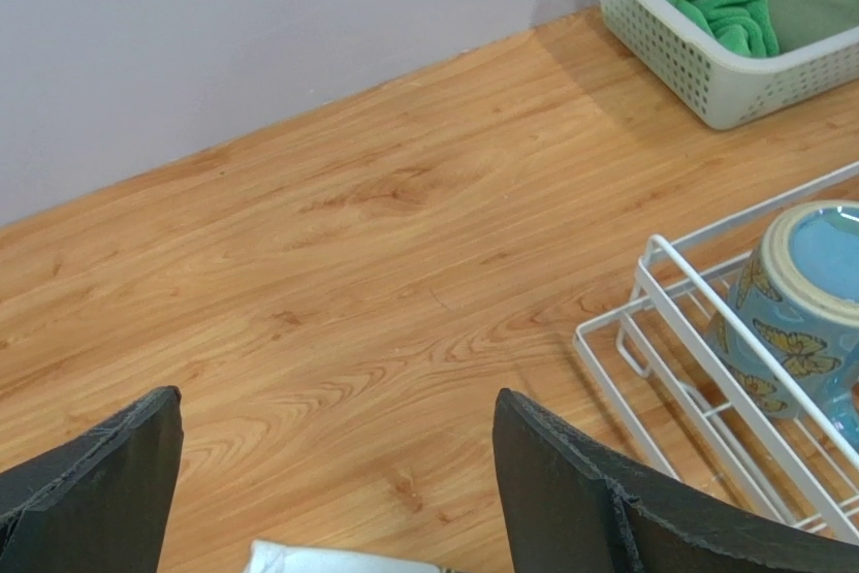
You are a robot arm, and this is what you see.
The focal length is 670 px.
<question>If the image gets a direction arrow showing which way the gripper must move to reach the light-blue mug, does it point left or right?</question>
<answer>Right.</answer>
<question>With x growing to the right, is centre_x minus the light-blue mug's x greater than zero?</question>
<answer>No.</answer>
